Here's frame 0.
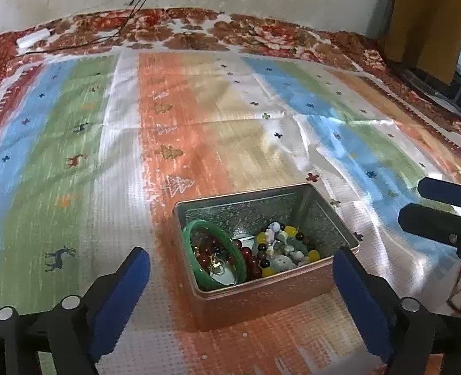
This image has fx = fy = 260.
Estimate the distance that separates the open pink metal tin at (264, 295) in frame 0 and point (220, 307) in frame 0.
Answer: ~3.3 centimetres.
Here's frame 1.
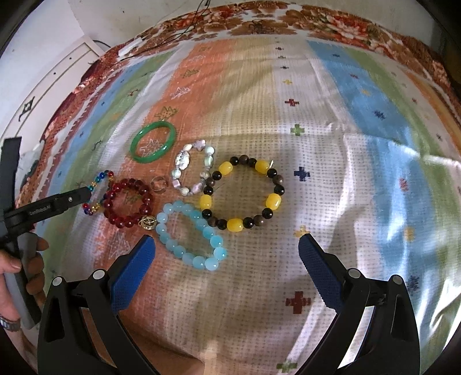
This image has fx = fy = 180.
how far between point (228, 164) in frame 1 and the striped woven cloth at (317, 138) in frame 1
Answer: ~10.4 centimetres.
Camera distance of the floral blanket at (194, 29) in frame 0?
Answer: ~87.0 centimetres.
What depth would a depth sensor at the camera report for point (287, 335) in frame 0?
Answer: ~19.8 centimetres.
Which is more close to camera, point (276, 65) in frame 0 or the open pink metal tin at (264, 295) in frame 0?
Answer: The open pink metal tin at (264, 295) in frame 0.
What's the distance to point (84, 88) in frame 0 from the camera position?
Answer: ~48.0 centimetres.
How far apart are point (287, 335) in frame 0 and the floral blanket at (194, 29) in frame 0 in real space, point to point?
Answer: ~101.4 centimetres.
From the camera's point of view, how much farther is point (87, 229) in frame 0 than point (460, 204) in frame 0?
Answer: ~8.8 centimetres.
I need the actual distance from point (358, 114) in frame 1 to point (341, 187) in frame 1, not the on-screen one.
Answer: ~13.0 centimetres.
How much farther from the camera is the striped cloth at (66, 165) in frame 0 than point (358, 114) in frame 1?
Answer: 13.0 centimetres.
